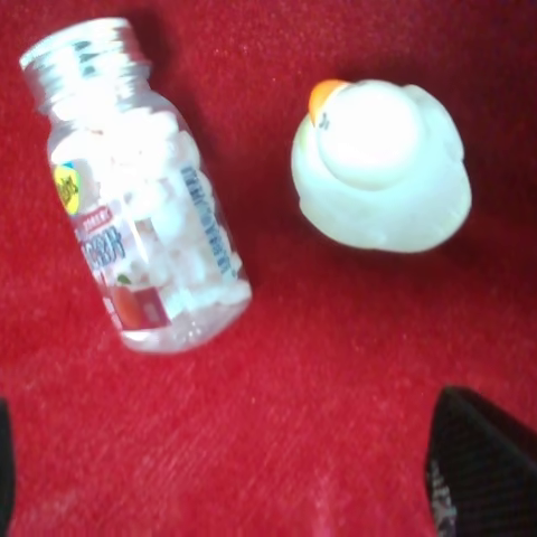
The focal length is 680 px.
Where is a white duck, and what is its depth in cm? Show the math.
Pixel: (382, 167)
Edge pixels: (291, 164), (463, 168)
Size in the image = sqrt((463 - 291)**2 + (168 - 164)**2) = 172 px
True size ~ 4.5 cm
Depth = focal length * true size / size in the image = 680 * 4.5 / 172 = 17.8 cm
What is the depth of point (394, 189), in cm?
17.4
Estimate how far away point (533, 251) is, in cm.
20.8
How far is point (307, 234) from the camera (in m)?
0.206
